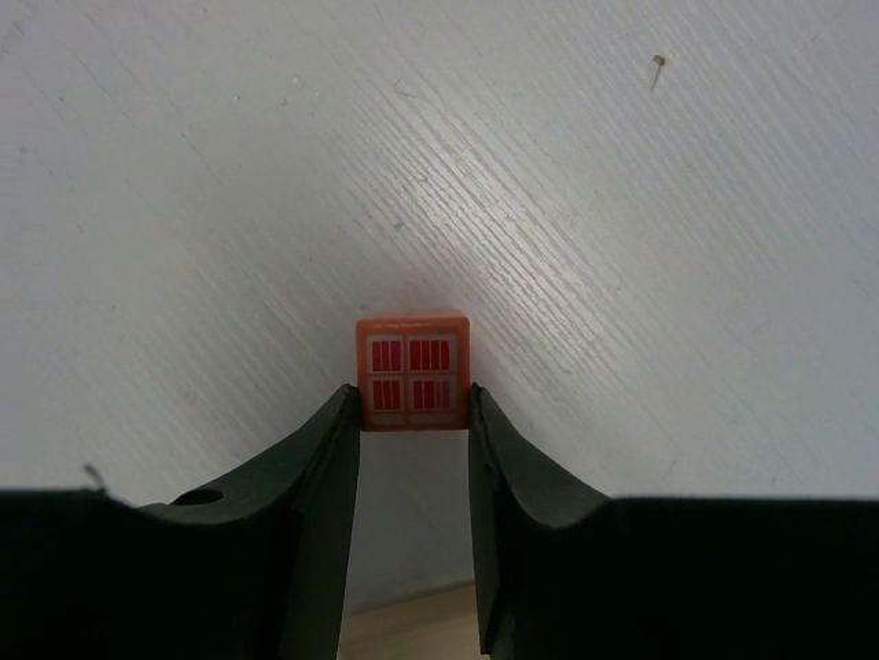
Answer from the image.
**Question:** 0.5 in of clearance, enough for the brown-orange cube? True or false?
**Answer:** False.

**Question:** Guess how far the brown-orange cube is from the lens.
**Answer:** About 6 in.

